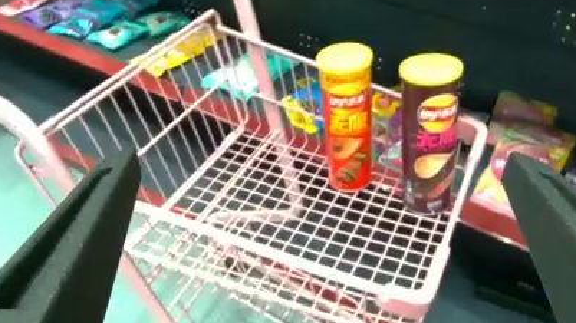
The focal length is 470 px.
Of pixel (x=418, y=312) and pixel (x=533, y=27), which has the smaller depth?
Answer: It's pixel (x=418, y=312).
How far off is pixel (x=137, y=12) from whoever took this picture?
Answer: Roughly 52.6 in from the viewpoint.
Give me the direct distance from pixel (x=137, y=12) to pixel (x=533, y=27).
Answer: Looks like 39.5 in.
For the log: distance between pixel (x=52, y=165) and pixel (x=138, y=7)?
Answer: Looks like 38.5 in.
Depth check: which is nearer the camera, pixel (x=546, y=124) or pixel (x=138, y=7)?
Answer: The closer one is pixel (x=546, y=124).
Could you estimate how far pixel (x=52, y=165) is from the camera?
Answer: It's about 19.0 in away.
